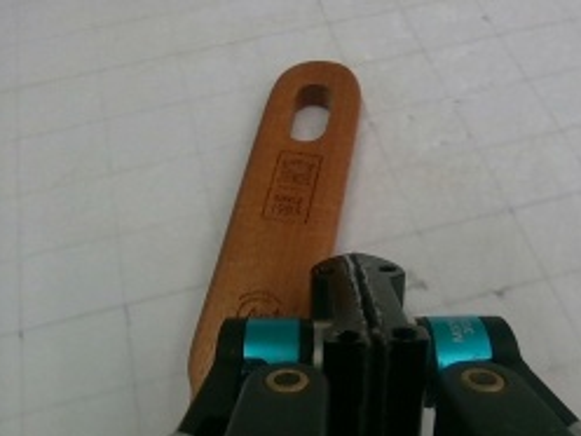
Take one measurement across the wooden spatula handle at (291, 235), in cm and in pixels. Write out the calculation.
True size ≈ 2.3 cm
Edges: (232, 218), (331, 248)
Apparent size = √((331 - 232)² + (248 - 218)²) = 103 px
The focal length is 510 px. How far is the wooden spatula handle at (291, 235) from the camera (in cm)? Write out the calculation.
Depth = focal length × true size / apparent size = 510 × 2.3 / 103 = 11.4 cm
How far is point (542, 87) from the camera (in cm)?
14.2
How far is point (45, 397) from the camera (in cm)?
10.8
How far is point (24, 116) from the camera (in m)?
0.144
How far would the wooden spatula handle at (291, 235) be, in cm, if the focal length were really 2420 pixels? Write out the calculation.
Depth = focal length × true size / apparent size = 2420 × 2.3 / 103 = 54.0 cm
